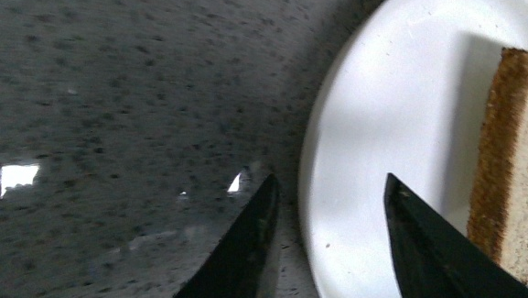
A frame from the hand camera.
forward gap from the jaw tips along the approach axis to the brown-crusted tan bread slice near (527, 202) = 3.9 cm
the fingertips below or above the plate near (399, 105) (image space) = Below
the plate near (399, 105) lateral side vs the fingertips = Right
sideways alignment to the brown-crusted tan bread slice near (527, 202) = 9.2 cm to the right
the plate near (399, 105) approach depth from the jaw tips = 5.3 cm
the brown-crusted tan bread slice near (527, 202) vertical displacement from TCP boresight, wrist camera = 4.2 cm down
